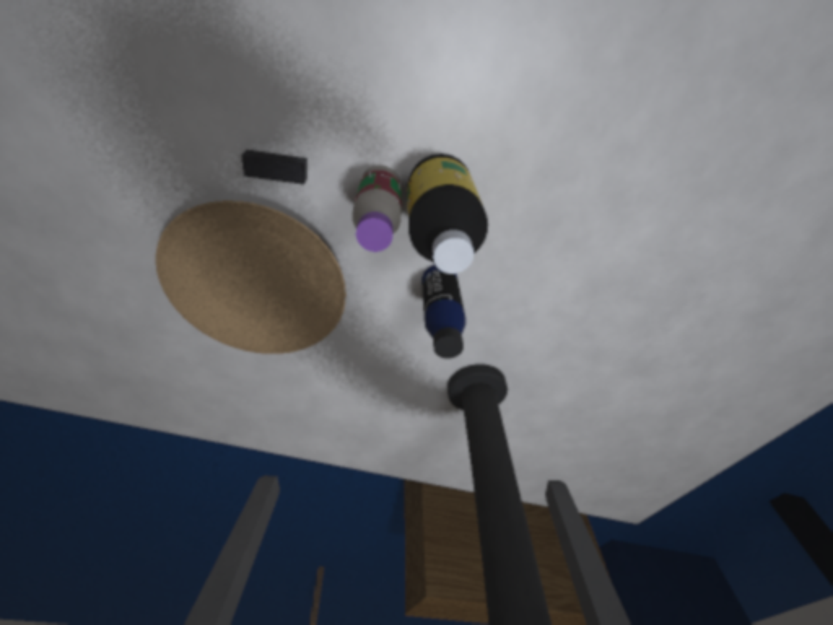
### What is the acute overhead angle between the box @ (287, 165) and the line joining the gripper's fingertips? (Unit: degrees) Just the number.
8

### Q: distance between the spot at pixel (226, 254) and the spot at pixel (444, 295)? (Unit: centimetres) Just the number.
25.4

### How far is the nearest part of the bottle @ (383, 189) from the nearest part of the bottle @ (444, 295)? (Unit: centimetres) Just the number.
8.8

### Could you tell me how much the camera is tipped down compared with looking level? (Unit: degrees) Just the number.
52

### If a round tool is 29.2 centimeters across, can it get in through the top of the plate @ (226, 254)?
nope

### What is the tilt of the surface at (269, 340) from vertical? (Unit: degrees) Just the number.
60

